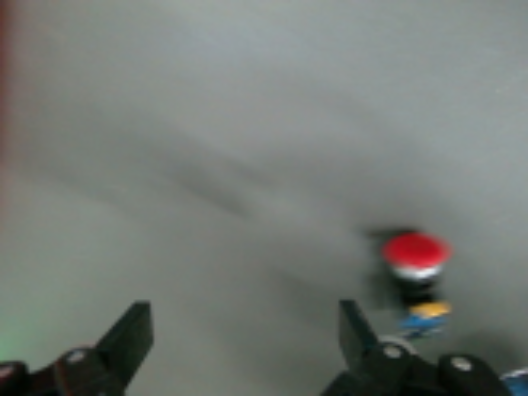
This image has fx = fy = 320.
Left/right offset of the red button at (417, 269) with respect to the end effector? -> That's 11.2 centimetres to the right.
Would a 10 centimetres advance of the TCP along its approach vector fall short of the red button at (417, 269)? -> No.
